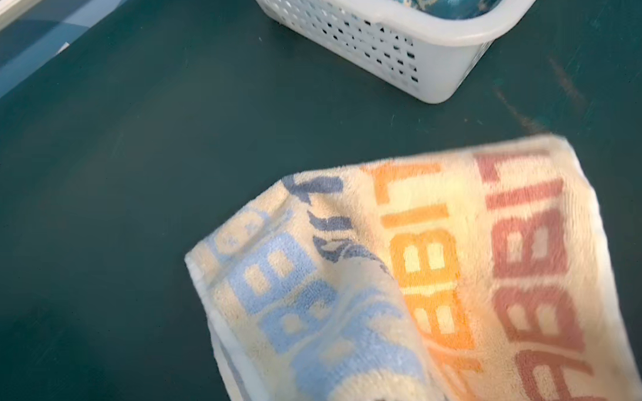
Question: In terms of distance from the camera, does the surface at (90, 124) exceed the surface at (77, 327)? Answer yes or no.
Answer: yes

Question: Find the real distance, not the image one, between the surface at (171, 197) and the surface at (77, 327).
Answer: 3.9 inches

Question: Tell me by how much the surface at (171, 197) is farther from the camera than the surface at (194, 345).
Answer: 1.8 inches

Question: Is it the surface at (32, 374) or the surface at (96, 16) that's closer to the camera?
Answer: the surface at (32, 374)

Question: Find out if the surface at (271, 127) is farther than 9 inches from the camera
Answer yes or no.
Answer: yes

